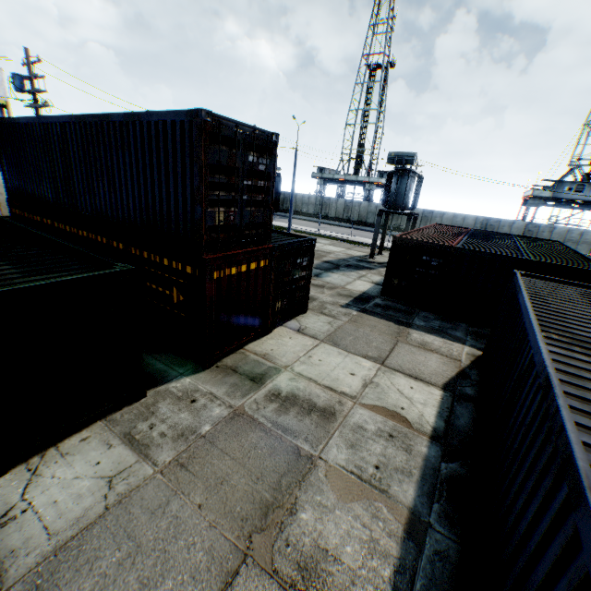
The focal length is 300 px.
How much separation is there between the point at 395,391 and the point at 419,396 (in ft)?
1.99

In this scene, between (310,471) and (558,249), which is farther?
(558,249)

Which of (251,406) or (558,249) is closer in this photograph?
(251,406)

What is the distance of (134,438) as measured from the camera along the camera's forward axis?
5605mm

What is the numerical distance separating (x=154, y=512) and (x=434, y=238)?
50.5ft

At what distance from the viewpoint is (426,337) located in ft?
35.8

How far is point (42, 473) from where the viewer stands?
4809 mm

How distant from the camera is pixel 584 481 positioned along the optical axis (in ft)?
6.98

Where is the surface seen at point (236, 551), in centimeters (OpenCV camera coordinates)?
(-81, 353, 407)

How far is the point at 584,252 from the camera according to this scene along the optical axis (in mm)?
30953

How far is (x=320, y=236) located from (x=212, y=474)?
89.3ft

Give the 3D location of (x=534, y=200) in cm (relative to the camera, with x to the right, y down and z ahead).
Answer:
(2898, -1149, 3588)

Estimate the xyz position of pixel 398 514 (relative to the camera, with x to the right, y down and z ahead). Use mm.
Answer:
(1661, 3537, 4766)

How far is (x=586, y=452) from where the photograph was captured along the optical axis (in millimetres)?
2572

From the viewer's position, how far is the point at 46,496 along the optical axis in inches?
177

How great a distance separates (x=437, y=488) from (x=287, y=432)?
9.45ft

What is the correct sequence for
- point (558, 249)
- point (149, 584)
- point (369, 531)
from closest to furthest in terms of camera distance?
point (149, 584), point (369, 531), point (558, 249)

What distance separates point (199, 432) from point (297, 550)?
2.74m

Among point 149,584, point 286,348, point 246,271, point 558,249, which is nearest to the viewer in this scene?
point 149,584

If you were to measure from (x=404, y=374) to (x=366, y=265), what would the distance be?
1291 cm

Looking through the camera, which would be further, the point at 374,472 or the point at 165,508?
the point at 374,472

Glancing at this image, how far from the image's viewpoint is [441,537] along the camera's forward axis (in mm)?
4504

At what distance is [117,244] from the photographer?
877 centimetres
